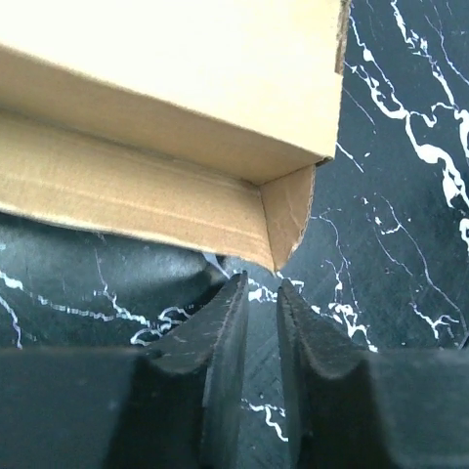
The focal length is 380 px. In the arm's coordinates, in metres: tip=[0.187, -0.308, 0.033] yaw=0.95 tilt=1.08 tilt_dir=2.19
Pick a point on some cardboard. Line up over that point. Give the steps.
Cardboard: at (176, 122)
Where the gripper would land: (250, 285)
Gap right in the picture ≈ -0.044 m
Gap up in the picture ≈ 0.047 m
Picture right, in the arm's axes = (cos(yaw), sin(yaw)) = (cos(0.95), sin(0.95)) = (0.582, 0.813)
Picture up, in the arm's axes = (-sin(yaw), cos(yaw)) = (-0.813, 0.582)
Move = gap right * picture right + gap up * picture up = -0.044 * (0.582, 0.813) + 0.047 * (-0.813, 0.582) = (-0.064, -0.008) m
New position = tip + move = (0.187, -0.308) + (-0.064, -0.008) = (0.123, -0.316) m
Distance to move = sqrt((-0.064)^2 + (-0.008)^2) = 0.064 m
Lined up before the move (within 0.02 m)? 0.064 >= 0.02, so no
